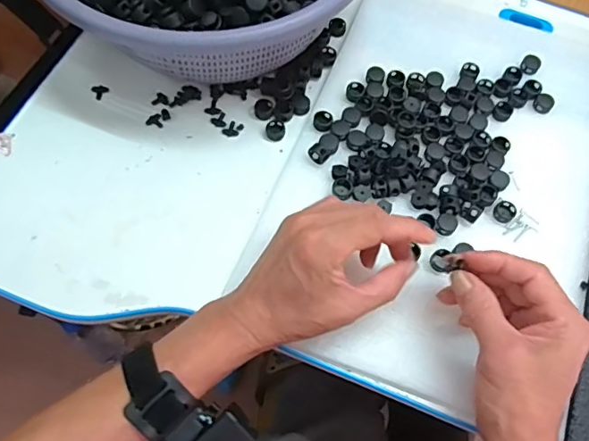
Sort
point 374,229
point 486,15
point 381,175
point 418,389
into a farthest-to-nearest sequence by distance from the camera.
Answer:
point 486,15 → point 381,175 → point 418,389 → point 374,229

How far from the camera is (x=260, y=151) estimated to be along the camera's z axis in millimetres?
466

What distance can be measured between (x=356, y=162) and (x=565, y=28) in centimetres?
29.2

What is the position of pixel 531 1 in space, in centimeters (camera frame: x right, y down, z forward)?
(25.2, -23.3, 54.6)

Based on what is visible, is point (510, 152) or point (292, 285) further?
point (510, 152)

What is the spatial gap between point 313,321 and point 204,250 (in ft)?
0.404

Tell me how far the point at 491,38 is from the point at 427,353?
316 mm

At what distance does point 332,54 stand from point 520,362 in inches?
12.80

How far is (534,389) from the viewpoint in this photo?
308mm

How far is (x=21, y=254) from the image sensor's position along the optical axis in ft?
1.378

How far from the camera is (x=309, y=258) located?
326mm

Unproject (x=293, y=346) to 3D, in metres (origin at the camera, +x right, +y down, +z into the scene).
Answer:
(0.000, 0.092, 0.385)

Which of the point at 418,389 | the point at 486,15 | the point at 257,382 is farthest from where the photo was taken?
the point at 257,382

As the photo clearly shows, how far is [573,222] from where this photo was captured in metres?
0.430

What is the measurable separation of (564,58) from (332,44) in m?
0.223

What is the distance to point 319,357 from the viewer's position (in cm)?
38.6

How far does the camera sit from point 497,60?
489 millimetres

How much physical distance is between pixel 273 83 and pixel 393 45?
122 millimetres

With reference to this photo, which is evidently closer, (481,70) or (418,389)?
(418,389)

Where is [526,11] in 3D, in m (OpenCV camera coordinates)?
(0.245, -0.221, 0.543)

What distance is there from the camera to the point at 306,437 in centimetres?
50.5

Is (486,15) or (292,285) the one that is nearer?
(292,285)

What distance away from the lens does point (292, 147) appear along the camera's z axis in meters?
0.465
